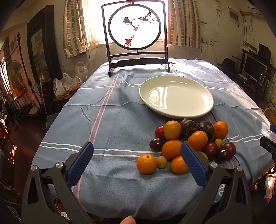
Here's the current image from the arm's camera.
Order the point at [114, 155] and the blue striped tablecloth near [112, 121] by distance to the camera: which is closest?
Answer: point at [114, 155]
Order the point at [216, 150] and the point at [157, 103] by distance to the camera: which is closest?
Answer: point at [216, 150]
Order the point at [69, 60] and the point at [121, 61] by distance to the camera: which is closest?
Answer: point at [121, 61]
Order the point at [180, 191] and the point at [99, 59] by distance to the camera: which is closest?
Answer: point at [180, 191]
Distance of the blue striped tablecloth near [112, 121] relative to the point at [121, 61]? Give it in millimeters. Leave out the unit.
Answer: 444
